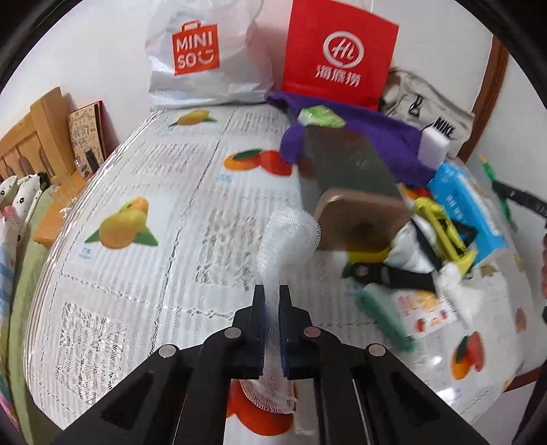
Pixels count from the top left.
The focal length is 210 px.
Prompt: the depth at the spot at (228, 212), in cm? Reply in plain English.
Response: The range from the camera to the spot at (228, 212) is 19.1 cm.

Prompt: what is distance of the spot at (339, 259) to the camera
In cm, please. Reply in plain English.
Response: In camera coordinates, the spot at (339, 259) has a depth of 17.6 cm.

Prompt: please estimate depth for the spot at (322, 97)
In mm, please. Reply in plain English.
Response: The spot at (322, 97) is at a depth of 374 mm.

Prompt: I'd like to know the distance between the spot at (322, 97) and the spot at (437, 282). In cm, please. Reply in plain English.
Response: Going straight from the spot at (322, 97) to the spot at (437, 282) covers 41.6 cm.

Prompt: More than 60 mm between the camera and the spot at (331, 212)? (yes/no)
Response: yes

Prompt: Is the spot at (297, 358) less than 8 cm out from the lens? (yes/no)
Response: yes

